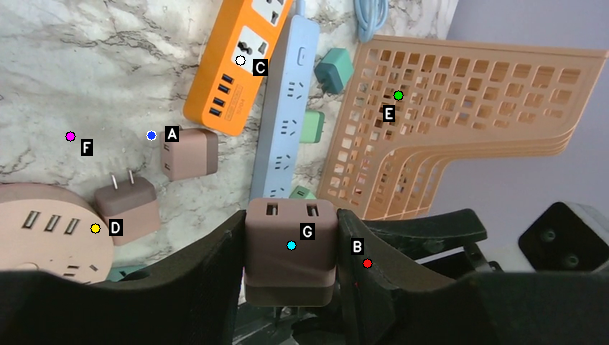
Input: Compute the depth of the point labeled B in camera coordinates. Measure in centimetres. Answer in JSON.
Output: {"result_cm": 8}
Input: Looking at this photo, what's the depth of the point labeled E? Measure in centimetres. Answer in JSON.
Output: {"result_cm": 42}
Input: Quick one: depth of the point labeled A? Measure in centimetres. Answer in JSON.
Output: {"result_cm": 27}
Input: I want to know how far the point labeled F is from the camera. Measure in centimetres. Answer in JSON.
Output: {"result_cm": 23}
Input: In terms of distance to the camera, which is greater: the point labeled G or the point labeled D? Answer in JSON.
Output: {"result": "point labeled D"}
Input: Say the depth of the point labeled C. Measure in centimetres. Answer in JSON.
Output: {"result_cm": 28}
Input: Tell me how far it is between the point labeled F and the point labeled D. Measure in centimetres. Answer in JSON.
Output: {"result_cm": 7}
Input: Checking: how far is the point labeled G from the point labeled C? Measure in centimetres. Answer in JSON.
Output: {"result_cm": 21}
